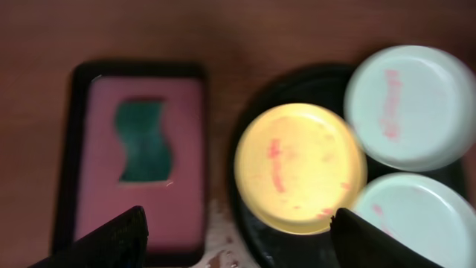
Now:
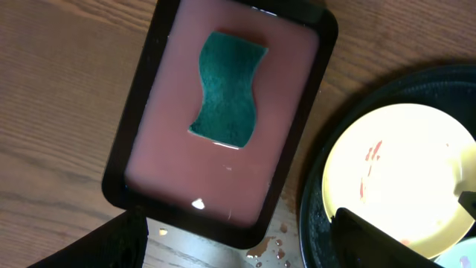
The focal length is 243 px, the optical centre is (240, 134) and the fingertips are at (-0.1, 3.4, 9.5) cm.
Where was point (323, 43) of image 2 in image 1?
[205, 85]
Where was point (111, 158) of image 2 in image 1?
[57, 228]
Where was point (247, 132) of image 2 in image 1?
[165, 167]
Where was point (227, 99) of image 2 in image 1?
[143, 148]
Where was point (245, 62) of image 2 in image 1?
[149, 117]
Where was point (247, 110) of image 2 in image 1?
[161, 151]
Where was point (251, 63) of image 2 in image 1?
[154, 116]
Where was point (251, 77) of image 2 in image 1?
[156, 127]
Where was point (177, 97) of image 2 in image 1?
[106, 160]
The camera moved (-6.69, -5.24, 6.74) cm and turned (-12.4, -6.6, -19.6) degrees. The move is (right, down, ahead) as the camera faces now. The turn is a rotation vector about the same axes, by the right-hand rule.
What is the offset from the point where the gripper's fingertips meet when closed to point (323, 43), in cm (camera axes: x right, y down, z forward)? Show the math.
In image 1: (205, 85)
Lens distortion: small
Corrected for the turn = (205, 85) rotated by (12.4, 6.6, 19.6) degrees = (260, 23)
Shift in x = 260 - 323 = -63 px
Pixels from centre = 260 - 240 = 20 px
Depth = (focal length * move right - pixels from centre * move ahead) / shift = (243 * (-6.69) - 20 * 6.74) / (-63) = (-1625.67 - 134.8) / (-63) = -1760.47 / (-63) = 27.9 cm
Right of the camera ~ 9.7 cm
Down from the camera ~ -10.5 cm
Offset = (right, down, depth) - fingertips = (9.7, -10.5, 27.9) - (-0.1, 3.4, 9.5) = (9.8, -13.9, 18.4) cm
If I closed now, would that point be between the fingertips? no
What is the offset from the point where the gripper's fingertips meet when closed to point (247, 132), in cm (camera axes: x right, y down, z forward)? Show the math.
In image 1: (165, 167)
Lens distortion: small
Corrected for the turn = (165, 167) rotated by (12.4, 6.6, 19.6) degrees = (196, 93)
Shift in x = 196 - 247 = -51 px
Pixels from centre = 196 - 240 = -44 px
Depth = (focal length * move right - pixels from centre * move ahead) / shift = (243 * (-6.69) - (-44) * 6.74) / (-51) = (-1625.67 - (-296.56)) / (-51) = -1329.11 / (-51) = 26.1 cm
Right of the camera = (x - centre x) * depth / focal length = (247 - 240) * 26.1 / 243 = 0.8 cm
Down from the camera = (y - centre y) * depth / focal length = (132 - 134) * 26.1 / 243 = -0.2 cm
Offset = (right, down, depth) - fingertips = (0.8, -0.2, 26.1) - (-0.1, 3.4, 9.5) = (0.9, -3.6, 16.6) cm
If I closed now, would that point be between the fingertips? no
